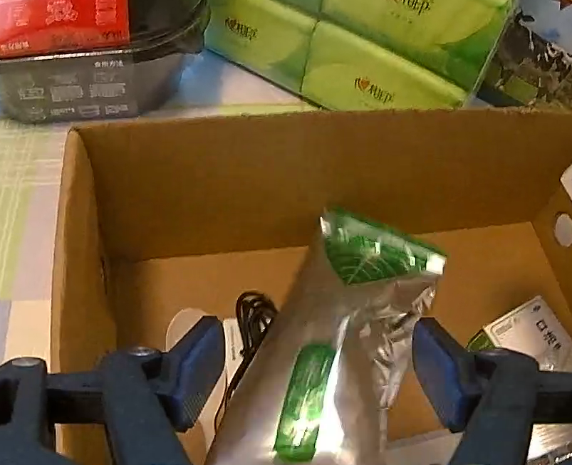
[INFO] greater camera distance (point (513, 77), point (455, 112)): point (513, 77)
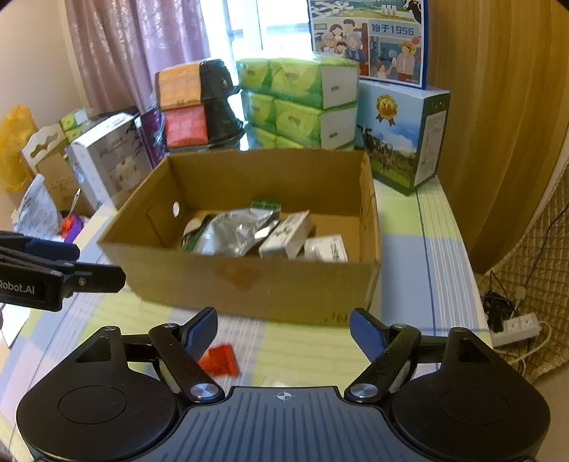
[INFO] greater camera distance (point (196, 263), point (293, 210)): point (293, 210)
